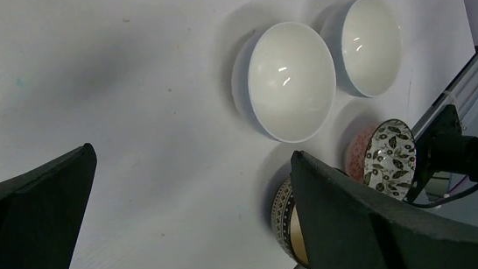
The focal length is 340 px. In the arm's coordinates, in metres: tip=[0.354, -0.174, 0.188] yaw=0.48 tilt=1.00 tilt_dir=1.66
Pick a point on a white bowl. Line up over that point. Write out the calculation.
White bowl: pixel (283, 74)
Spot straight below the gripper: (98, 136)
Offset right in the image ~ 0.199 m
Offset up in the image ~ 0.068 m
Image right, in the arm's axes = (cos(yaw), sin(yaw)) = (cos(0.48), sin(0.48)) = (0.887, 0.462)
Image up, in the arm's axes = (-sin(yaw), cos(yaw)) = (-0.462, 0.887)
Move = offset right * image right + offset up * image up = 0.199 * (0.887, 0.462) + 0.068 * (-0.462, 0.887) = (0.145, 0.152) m
Target = tip + move = (0.354, -0.174) + (0.145, 0.152) = (0.499, -0.022) m
Distance to move = sqrt(0.145**2 + 0.152**2) = 0.210 m
Lined up to begin with (within 0.02 m)? 0.210 >= 0.02, so no
